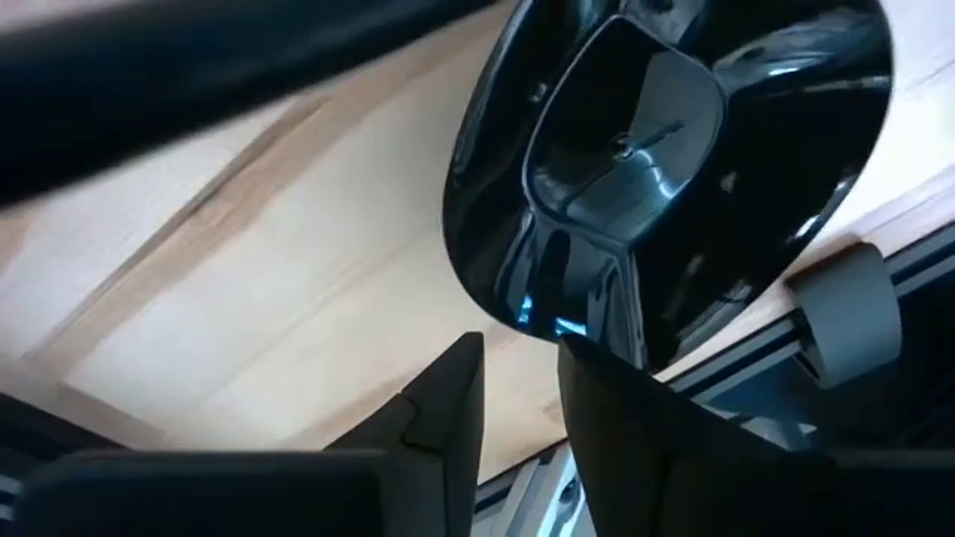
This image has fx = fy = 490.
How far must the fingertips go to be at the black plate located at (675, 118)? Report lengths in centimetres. 6.0 cm.
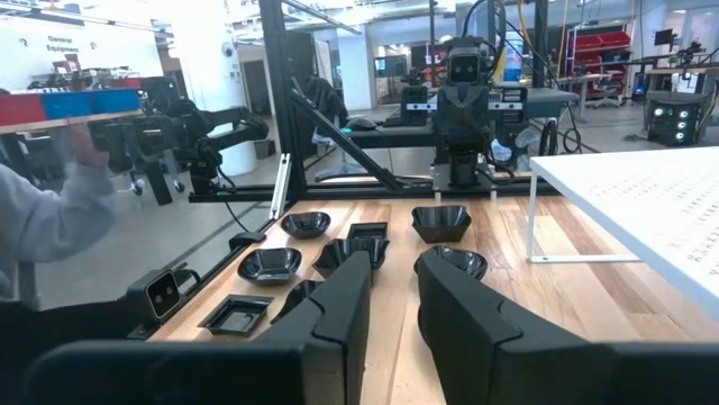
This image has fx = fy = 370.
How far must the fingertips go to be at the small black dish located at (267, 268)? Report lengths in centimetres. 43.3 cm.
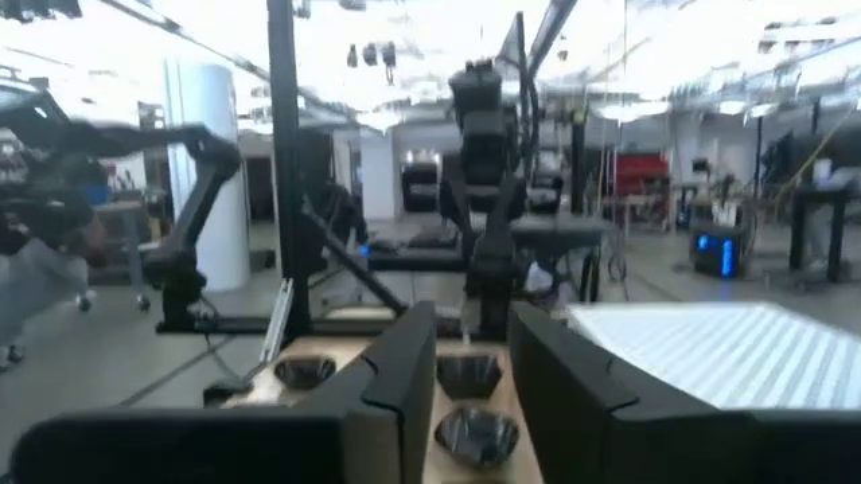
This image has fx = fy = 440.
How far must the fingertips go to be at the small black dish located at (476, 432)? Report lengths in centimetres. 37.7 cm.
